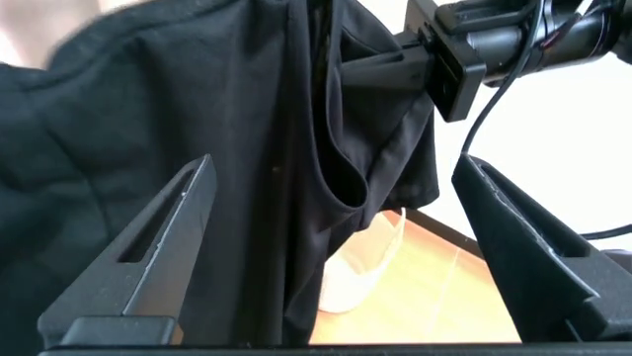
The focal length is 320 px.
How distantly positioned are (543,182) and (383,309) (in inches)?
30.53

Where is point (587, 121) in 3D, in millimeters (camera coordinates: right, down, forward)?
(867, -182, 1002)

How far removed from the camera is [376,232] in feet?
4.467

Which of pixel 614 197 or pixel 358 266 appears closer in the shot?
pixel 614 197

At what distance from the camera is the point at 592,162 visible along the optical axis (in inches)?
41.07

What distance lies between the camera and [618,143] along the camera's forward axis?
97.9 centimetres

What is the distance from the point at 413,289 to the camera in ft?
4.513

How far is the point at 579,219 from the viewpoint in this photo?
1.157 meters

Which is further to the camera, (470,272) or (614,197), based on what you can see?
(470,272)

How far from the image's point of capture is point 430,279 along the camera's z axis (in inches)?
55.77

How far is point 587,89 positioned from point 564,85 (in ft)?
0.192

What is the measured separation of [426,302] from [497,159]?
25.45 inches

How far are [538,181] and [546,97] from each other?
319 millimetres

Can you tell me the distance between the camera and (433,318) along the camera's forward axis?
4.190 feet

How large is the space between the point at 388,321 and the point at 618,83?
3.542 ft

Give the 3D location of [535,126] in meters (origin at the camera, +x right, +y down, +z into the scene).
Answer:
(0.772, -0.182, 1.100)

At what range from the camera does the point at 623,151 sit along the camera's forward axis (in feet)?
3.220

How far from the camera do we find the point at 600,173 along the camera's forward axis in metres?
1.045

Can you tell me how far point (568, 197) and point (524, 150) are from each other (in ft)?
0.737

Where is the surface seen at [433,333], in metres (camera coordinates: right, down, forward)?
(0.464, 0.603, 1.232)

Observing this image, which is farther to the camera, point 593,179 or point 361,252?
point 361,252
